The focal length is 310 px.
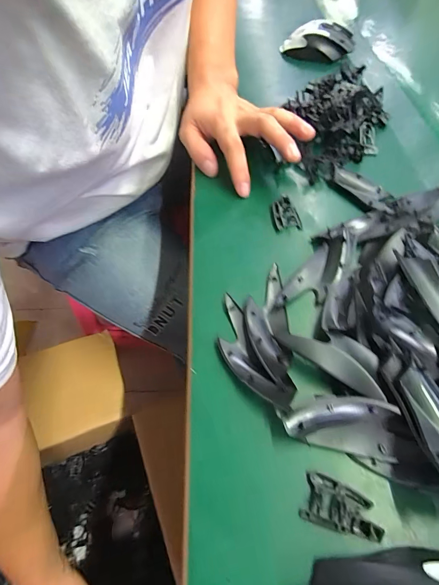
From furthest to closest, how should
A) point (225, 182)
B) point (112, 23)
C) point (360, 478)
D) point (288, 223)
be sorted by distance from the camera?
point (225, 182) → point (288, 223) → point (112, 23) → point (360, 478)

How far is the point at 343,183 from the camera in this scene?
32.8cm

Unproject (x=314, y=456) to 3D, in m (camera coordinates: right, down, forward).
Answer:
(0.062, 0.107, 0.202)

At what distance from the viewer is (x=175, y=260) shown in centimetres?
47.5

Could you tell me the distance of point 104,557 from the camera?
0.522 m

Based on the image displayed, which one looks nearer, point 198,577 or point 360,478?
point 198,577

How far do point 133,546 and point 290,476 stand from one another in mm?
504

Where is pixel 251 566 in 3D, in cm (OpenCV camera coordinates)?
(1.8, 15.6, 17.7)

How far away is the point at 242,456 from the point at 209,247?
18.7 cm

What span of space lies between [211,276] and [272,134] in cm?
15.9

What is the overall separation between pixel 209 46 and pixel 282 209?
0.240 meters

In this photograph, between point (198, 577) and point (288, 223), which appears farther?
point (288, 223)

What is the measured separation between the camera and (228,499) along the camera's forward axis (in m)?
0.196

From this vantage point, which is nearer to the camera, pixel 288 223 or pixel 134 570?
pixel 288 223

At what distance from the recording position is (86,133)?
0.847ft

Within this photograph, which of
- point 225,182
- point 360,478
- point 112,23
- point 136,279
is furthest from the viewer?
point 136,279

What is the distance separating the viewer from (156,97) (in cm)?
35.9

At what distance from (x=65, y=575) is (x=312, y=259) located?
0.484 m

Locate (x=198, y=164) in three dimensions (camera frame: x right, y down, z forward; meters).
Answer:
(-0.024, -0.148, 0.359)

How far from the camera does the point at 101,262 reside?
451 millimetres

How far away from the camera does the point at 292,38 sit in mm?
502

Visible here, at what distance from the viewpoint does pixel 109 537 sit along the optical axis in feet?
1.766

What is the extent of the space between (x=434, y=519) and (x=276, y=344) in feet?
0.451
